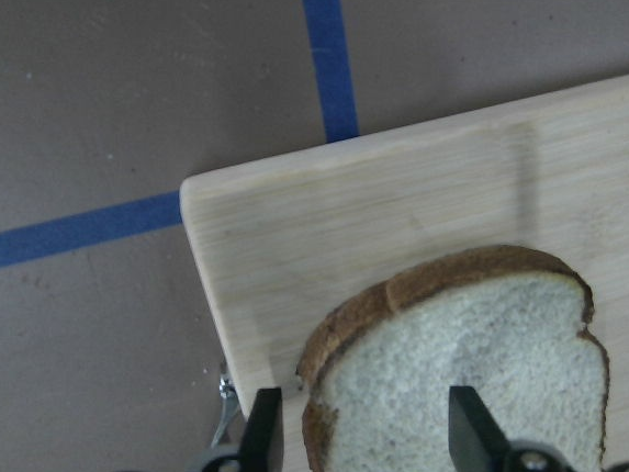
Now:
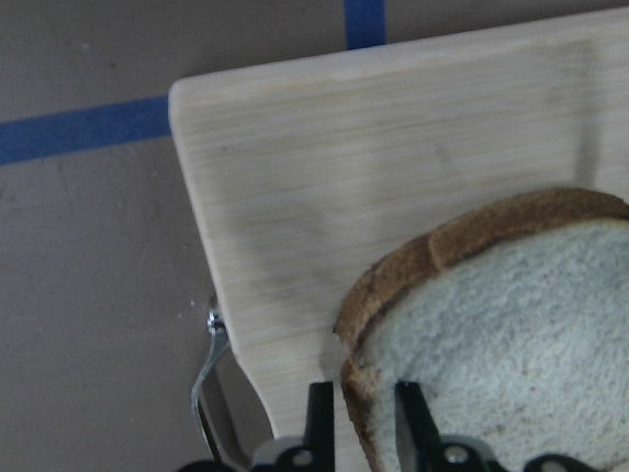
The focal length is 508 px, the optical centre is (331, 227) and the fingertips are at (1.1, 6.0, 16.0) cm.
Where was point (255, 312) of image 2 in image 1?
[261, 374]
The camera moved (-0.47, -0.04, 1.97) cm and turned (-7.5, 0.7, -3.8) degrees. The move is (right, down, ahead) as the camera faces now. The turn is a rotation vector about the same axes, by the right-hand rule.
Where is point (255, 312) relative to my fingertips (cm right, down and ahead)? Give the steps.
Match in image 1: (261, 374)
Lens distortion: small, but the shift is too small to rely on once the turn is undone
Estimated depth ≈ 14.1 cm
Right of the camera = (x − centre x) × depth ÷ focal length = (255 − 331) × 14.1 ÷ 508 = -2.1 cm
Down from the camera = (y − centre y) × depth ÷ focal length = (312 − 227) × 14.1 ÷ 508 = 2.4 cm
Offset = (right, down, depth) − fingertips = (-2.1, 2.4, 14.1) − (1.1, 6.0, 16.0) = (-3.2, -3.6, -1.9) cm
Between the fingers? no
